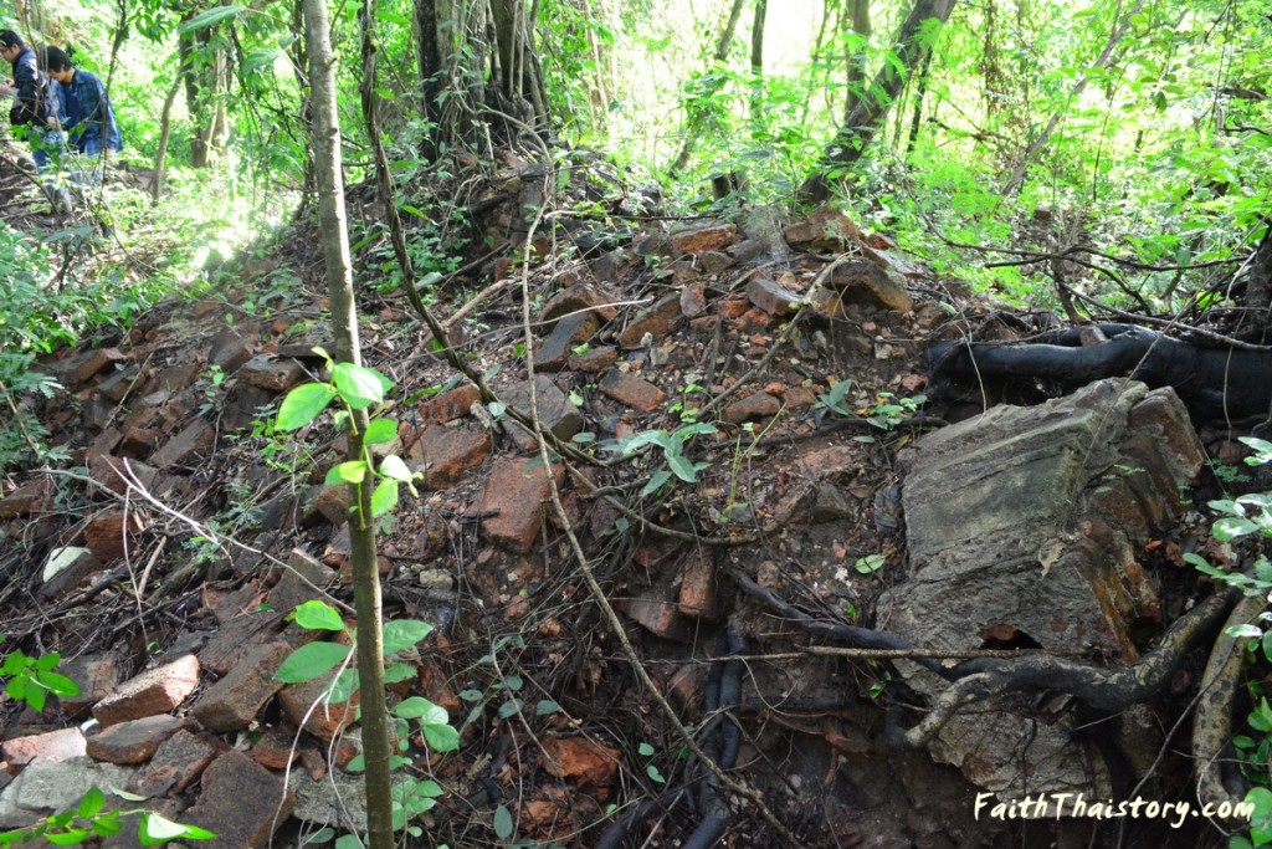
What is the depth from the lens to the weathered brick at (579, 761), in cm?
264.8
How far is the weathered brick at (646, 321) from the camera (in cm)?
360.5
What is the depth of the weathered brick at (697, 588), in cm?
276.8
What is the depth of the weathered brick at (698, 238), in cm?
398.2
